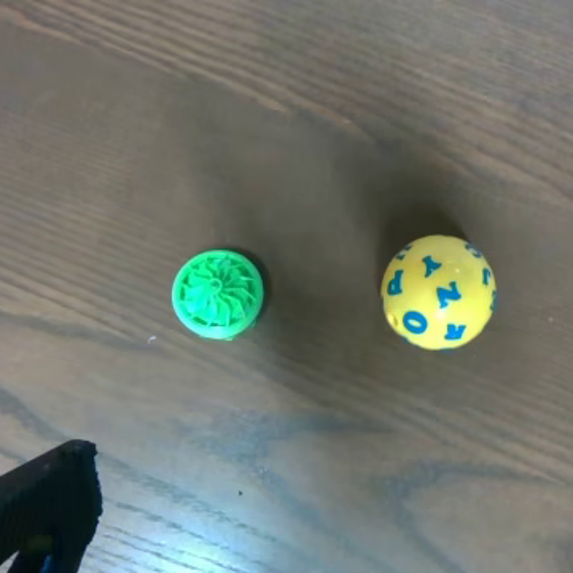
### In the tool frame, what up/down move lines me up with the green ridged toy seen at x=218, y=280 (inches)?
Down: 2.2 inches.

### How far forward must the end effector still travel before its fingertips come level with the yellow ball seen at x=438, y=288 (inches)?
~6.7 inches.

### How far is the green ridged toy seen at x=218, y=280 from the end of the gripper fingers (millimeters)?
~214 millimeters.

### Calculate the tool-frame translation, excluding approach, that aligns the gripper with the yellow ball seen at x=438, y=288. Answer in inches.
Right: 2.1 inches, down: 1.9 inches.

